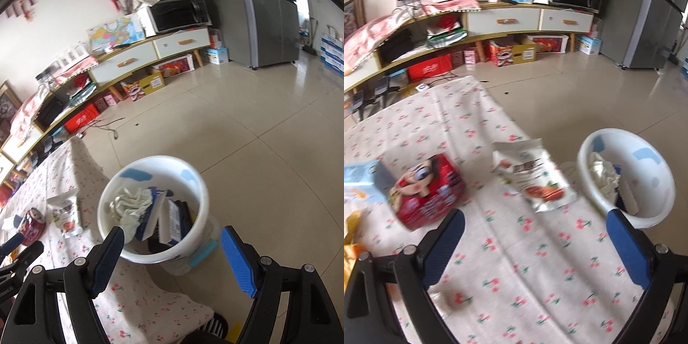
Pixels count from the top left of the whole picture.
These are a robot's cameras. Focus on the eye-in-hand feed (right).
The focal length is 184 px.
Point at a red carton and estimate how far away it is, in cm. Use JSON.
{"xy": [428, 191], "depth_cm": 15.6}
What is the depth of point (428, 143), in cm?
23.9
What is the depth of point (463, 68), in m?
1.005
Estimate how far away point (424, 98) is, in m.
0.298
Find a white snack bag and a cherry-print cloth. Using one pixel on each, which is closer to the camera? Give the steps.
White snack bag: pixel (533, 176), depth ≈ 22.9 cm
Cherry-print cloth: pixel (512, 257), depth ≈ 16.7 cm
Comparison: 16.7 < 22.9
Closer: cherry-print cloth
